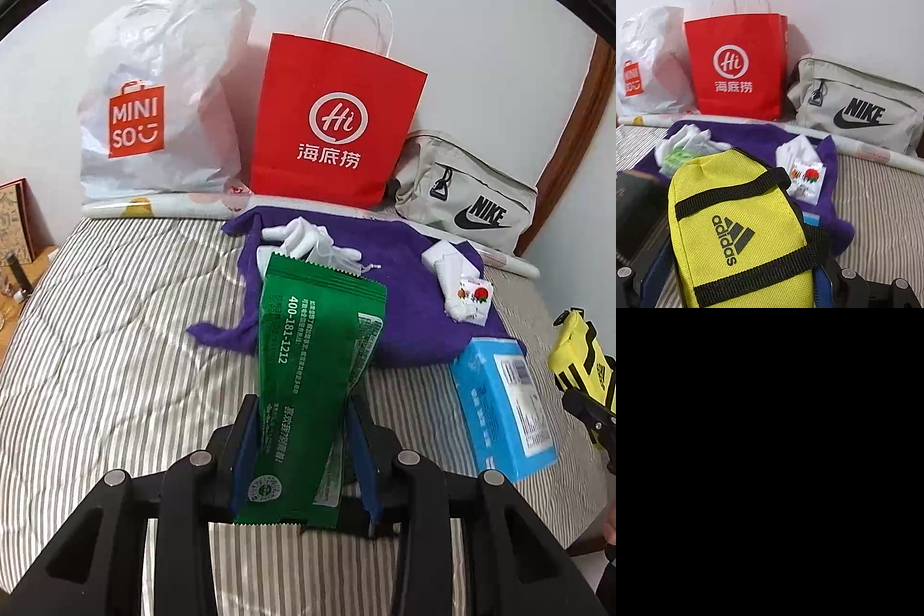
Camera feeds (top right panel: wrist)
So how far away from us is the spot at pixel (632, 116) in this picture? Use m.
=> About 0.489 m.
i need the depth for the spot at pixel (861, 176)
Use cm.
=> Its depth is about 37.4 cm.
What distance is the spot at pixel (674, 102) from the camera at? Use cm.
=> Approximately 48.2 cm.
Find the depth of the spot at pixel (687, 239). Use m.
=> About 0.084 m.
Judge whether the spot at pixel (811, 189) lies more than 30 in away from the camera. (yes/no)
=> no
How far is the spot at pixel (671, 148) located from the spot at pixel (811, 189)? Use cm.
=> Looks like 26.7 cm.
